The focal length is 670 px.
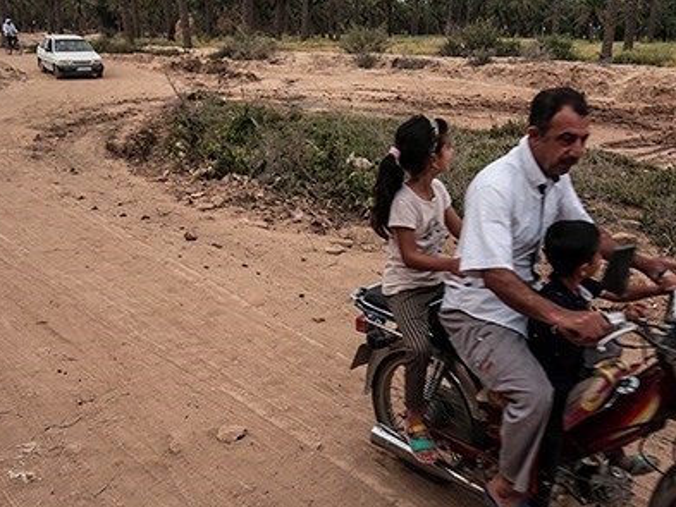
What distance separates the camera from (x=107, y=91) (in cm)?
2079

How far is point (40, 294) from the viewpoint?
5.88 meters

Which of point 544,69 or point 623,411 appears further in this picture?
point 544,69

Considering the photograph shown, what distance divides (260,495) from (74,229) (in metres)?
4.93

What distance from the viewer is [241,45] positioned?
3050 centimetres

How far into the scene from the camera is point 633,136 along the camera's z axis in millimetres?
13746

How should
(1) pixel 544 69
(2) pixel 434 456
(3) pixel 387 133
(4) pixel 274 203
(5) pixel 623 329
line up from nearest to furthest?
(5) pixel 623 329 < (2) pixel 434 456 < (4) pixel 274 203 < (3) pixel 387 133 < (1) pixel 544 69

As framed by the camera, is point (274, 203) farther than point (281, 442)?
Yes

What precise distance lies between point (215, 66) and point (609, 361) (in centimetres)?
2647

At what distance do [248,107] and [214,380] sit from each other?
7601 millimetres

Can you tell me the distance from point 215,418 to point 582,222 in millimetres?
2573

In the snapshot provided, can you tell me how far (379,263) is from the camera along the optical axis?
21.2 ft

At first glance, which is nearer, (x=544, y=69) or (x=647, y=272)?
(x=647, y=272)

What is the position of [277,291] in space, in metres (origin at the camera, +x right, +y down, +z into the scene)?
(-0.49, 0.32, 5.87)

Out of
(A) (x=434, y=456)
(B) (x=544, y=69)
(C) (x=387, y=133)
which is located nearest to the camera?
(A) (x=434, y=456)

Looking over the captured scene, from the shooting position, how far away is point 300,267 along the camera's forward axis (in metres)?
6.40

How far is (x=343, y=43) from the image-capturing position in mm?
31489

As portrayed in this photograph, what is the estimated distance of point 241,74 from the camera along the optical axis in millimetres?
24750

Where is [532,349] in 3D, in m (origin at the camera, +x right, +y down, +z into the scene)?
(0.81, 0.40, 2.67)

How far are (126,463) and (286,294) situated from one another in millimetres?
2279

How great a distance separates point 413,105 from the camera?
1819cm

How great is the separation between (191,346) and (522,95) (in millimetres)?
18401

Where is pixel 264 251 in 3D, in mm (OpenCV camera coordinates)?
(-703, -25, 6795)
